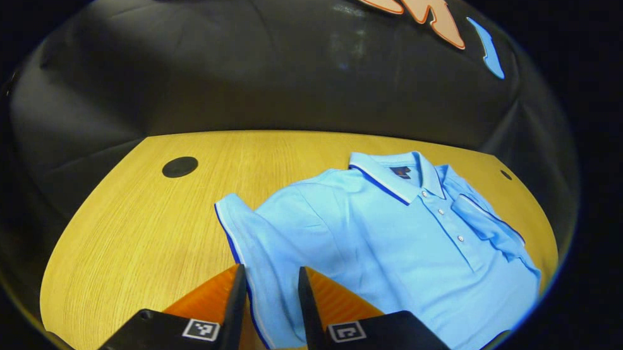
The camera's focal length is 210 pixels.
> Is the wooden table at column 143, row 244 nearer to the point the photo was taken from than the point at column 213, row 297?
No
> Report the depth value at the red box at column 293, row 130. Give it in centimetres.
I can't answer that: there isn't a red box in the photo.
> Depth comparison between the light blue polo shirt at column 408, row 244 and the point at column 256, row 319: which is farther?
Comparing the point at column 256, row 319 and the light blue polo shirt at column 408, row 244, the more distant object is the light blue polo shirt at column 408, row 244.
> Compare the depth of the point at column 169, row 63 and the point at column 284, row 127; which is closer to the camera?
The point at column 169, row 63 and the point at column 284, row 127 differ in depth, and the closer of them is the point at column 169, row 63.
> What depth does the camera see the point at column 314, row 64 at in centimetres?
Seen from the camera, the point at column 314, row 64 lies at a depth of 28.1 cm.
